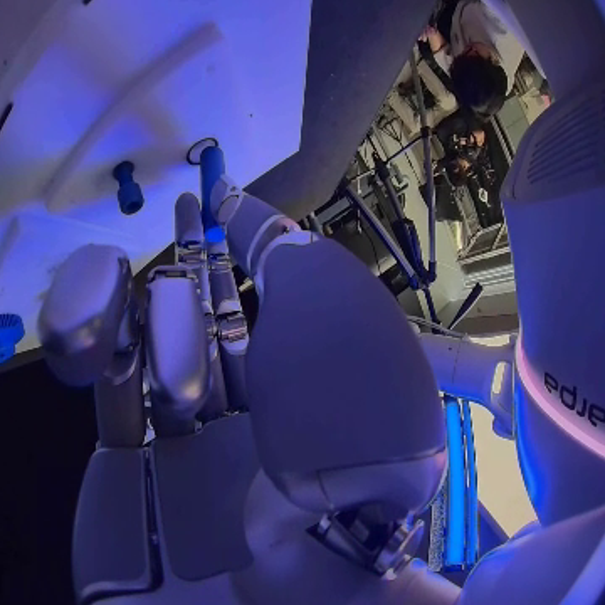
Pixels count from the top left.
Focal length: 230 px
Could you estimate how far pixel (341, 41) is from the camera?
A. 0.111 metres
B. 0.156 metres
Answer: A
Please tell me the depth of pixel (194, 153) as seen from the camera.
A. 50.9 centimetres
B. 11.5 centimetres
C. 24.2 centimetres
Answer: B
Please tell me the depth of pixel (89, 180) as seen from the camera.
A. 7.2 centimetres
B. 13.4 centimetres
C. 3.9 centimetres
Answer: A
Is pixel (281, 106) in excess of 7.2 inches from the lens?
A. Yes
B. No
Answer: B
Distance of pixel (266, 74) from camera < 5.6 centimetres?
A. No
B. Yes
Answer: A
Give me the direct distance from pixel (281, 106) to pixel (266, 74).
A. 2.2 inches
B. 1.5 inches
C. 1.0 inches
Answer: B
